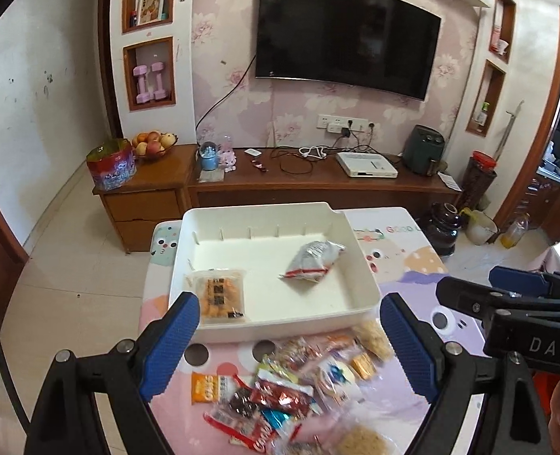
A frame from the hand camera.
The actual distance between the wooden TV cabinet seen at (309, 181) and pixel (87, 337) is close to 1418 mm.
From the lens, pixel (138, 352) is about 68 mm away.
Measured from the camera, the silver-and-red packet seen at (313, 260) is 423 mm away.
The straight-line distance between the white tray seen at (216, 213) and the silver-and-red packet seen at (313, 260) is 207 mm.
